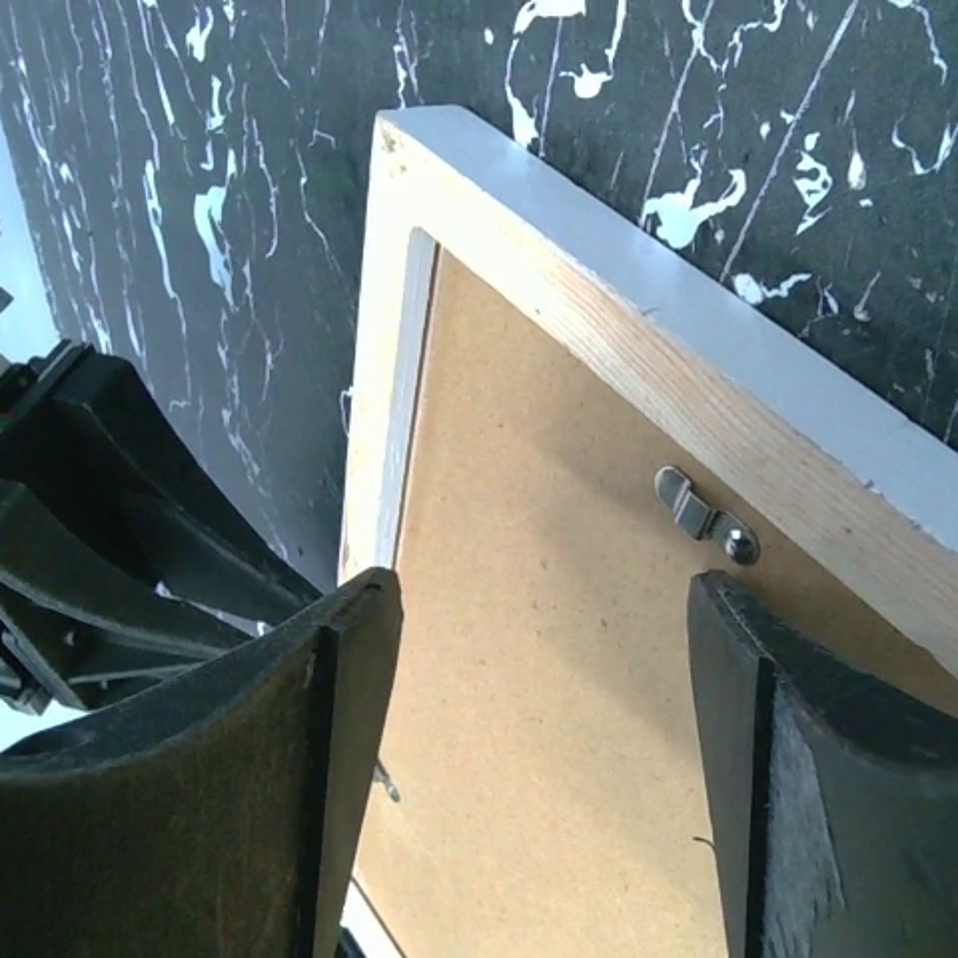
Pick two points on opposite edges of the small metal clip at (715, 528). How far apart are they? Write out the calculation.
True size ≈ 2.3 cm
Edge pixels: (655, 478), (754, 561)
Apparent size = √((754 − 655)² + (561 − 478)²) = 129 px
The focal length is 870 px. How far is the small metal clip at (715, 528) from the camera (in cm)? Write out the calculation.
Depth = focal length × true size / apparent size = 870 × 2.3 / 129 = 15.5 cm
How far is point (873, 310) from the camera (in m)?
0.12
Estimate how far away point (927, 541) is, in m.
0.11
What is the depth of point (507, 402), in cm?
17.9
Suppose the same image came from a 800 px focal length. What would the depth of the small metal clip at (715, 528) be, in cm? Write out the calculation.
Depth = focal length × true size / apparent size = 800 × 2.3 / 129 = 14.3 cm
